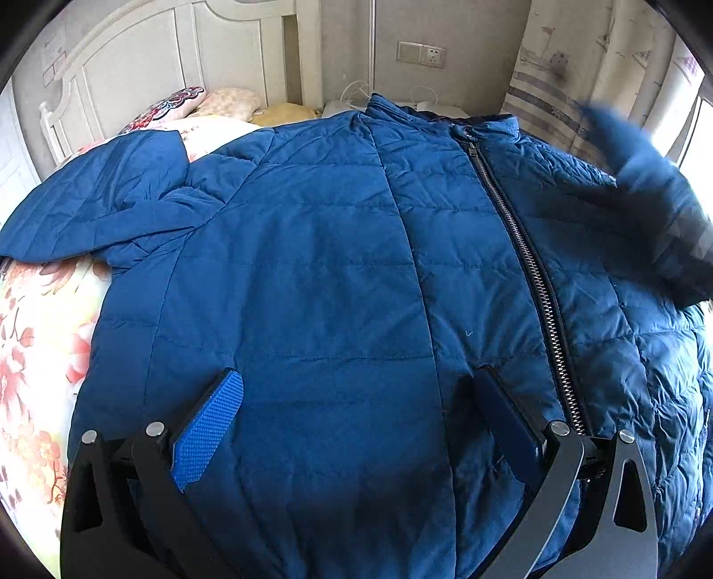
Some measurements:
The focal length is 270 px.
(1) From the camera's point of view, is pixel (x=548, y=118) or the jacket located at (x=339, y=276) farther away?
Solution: pixel (x=548, y=118)
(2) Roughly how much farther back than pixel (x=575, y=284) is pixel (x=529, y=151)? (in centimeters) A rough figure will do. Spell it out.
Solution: ten centimetres
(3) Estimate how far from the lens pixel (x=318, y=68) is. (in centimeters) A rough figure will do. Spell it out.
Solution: seventy centimetres
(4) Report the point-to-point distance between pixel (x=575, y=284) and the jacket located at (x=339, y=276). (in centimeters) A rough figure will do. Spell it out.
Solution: fifteen centimetres
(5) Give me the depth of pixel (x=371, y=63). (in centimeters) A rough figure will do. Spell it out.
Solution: seventy centimetres
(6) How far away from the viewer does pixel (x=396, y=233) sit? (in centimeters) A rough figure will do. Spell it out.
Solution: sixteen centimetres
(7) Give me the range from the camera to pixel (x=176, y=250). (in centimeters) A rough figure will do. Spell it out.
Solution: fourteen centimetres
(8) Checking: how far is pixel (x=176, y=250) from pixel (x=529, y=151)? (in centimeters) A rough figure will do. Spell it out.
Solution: thirty-five centimetres
